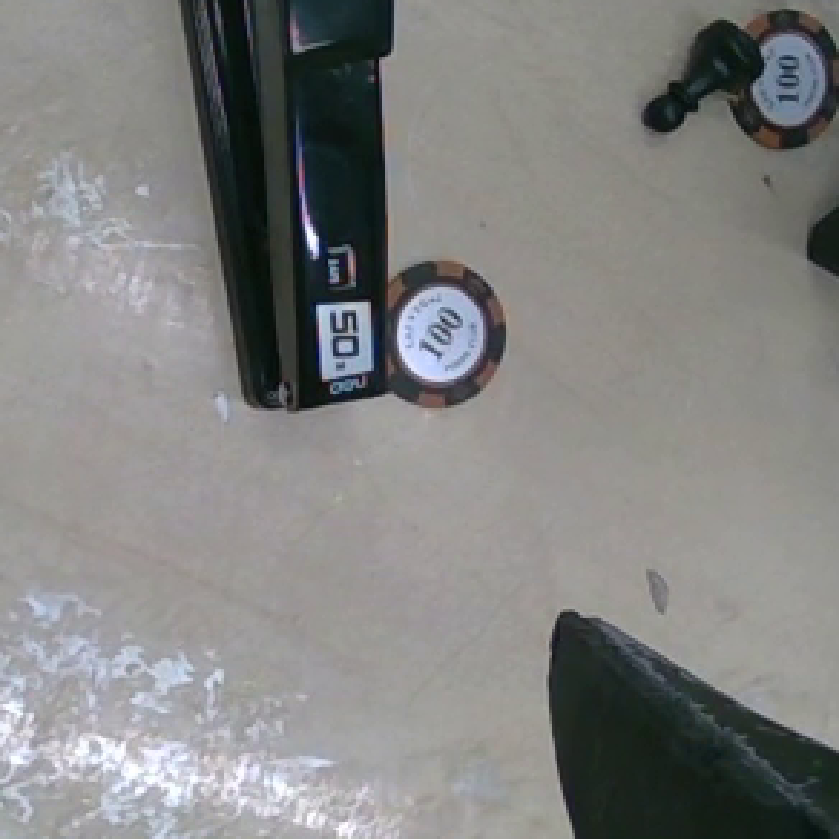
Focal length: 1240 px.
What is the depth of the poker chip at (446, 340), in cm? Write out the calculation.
Physical span ~ 3.9 cm
Edge pixels: (446, 262), (446, 406)
Apparent span = 406 - 262 = 144 px
Depth = focal length * physical span / apparent span = 1240 * 3.9 / 144 = 33.6 cm
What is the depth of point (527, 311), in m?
0.346
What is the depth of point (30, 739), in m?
0.319
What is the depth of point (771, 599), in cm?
38.2
